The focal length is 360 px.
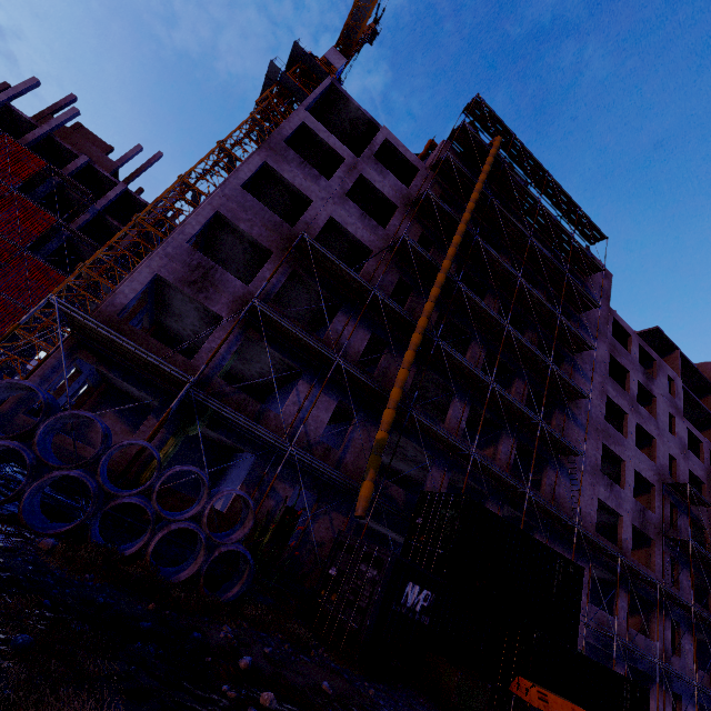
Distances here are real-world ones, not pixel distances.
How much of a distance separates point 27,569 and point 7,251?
36.0m

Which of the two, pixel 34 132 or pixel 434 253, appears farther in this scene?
pixel 34 132

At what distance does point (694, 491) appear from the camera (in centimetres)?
2628

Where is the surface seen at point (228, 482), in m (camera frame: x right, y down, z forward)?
(-6.13, 6.13, 17.14)

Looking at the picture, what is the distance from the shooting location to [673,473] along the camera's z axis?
29344 millimetres

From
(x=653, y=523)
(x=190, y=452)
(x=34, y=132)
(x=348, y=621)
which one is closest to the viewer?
(x=348, y=621)

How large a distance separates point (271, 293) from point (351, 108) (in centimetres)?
1454

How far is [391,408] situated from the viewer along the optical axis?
45.8 ft

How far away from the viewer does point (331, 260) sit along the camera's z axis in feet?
52.5

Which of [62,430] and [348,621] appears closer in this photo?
[348,621]

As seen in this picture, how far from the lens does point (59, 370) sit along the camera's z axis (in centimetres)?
1142

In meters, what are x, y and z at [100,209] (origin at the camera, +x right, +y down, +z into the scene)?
(-25.57, -14.65, 35.66)

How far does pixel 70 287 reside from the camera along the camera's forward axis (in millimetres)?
32531

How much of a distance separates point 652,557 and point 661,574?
1.15m

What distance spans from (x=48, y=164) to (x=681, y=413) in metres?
62.0

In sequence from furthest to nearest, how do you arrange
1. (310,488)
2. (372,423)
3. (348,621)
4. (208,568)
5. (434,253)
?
(434,253)
(372,423)
(310,488)
(208,568)
(348,621)

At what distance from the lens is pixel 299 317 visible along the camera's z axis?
2108 cm

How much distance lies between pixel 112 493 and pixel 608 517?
31919 millimetres

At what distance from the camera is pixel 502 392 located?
1878 cm

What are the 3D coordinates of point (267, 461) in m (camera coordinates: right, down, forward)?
(-3.43, 4.12, 13.81)

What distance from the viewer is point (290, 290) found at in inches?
754

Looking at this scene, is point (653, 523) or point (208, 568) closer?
point (208, 568)

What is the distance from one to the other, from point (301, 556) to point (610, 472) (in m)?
27.9
